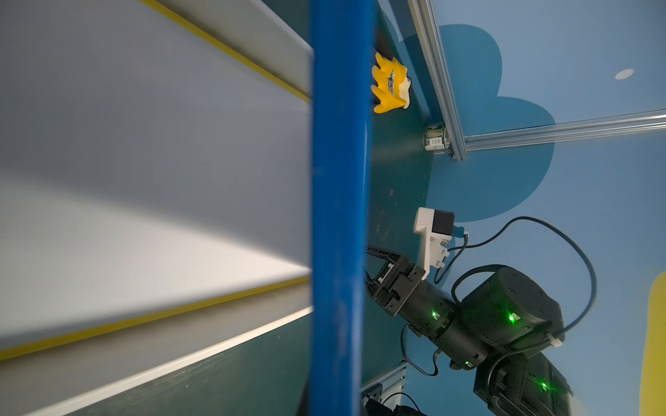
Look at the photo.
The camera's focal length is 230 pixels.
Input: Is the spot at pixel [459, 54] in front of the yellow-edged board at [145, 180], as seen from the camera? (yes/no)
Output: no
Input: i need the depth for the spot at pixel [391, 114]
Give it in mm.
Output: 516
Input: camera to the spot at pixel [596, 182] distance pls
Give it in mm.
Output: 603
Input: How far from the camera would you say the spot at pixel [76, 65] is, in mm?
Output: 153
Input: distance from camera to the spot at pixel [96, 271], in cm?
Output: 16.9
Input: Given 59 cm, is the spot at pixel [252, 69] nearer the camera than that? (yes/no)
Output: yes
